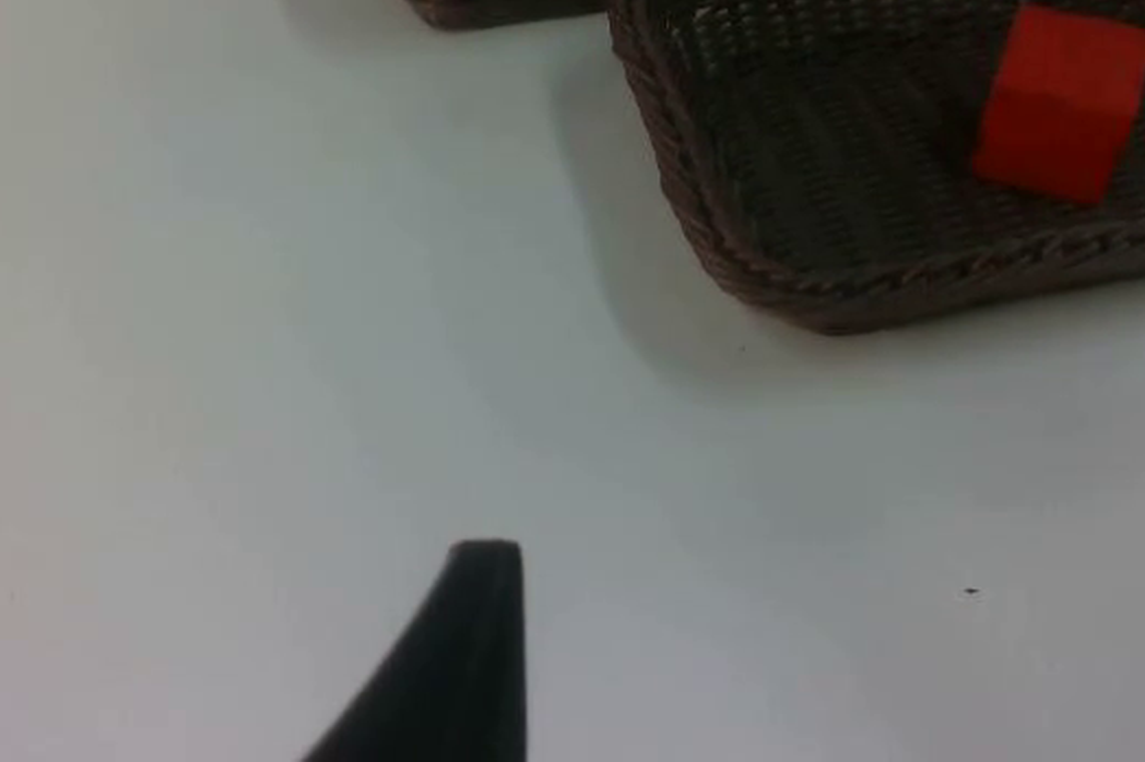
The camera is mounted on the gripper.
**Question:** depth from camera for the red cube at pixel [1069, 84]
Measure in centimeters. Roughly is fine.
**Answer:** 48cm

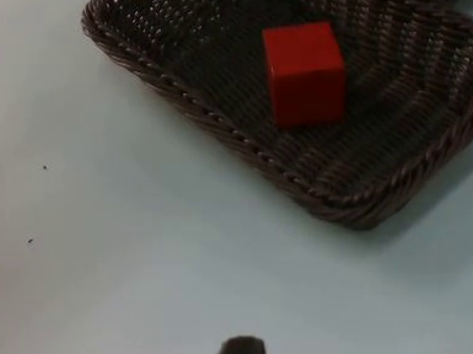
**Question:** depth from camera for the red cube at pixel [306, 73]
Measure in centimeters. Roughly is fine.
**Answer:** 49cm

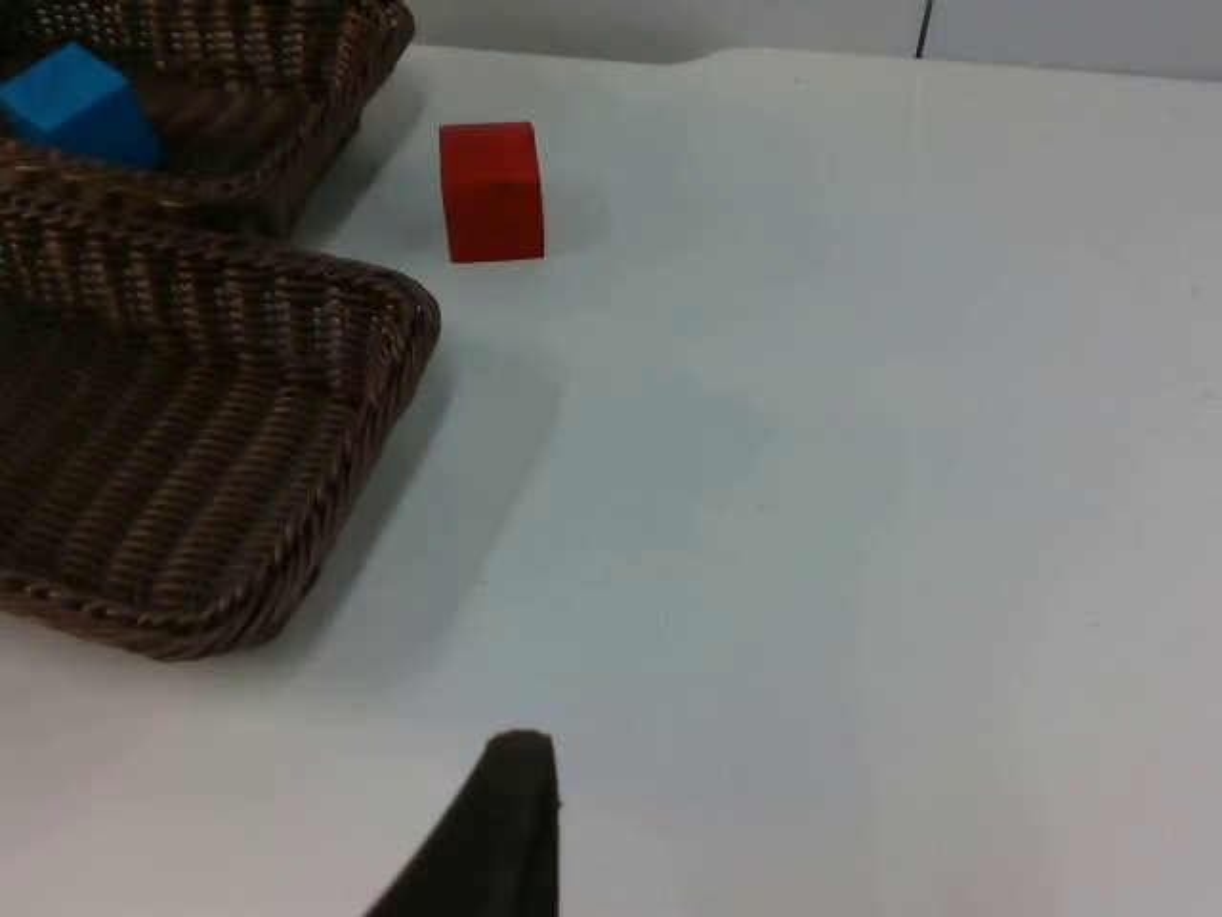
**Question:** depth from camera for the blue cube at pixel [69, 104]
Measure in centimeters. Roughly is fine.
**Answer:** 57cm

